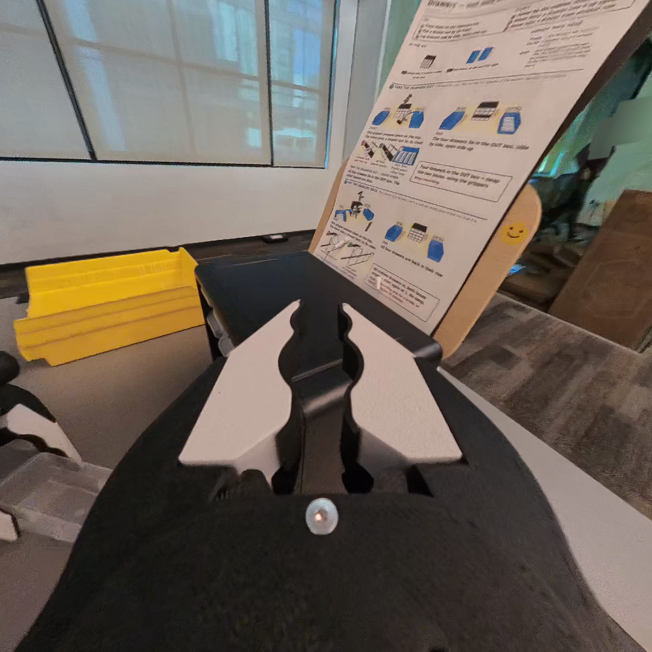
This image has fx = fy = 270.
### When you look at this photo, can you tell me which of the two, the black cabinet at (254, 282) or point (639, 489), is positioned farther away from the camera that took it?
point (639, 489)

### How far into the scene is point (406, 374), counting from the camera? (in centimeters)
8.7cm

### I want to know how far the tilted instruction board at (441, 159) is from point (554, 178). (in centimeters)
519.9cm

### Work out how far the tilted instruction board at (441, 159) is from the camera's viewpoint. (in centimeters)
35.2cm

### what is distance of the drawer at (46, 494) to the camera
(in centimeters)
29.5cm

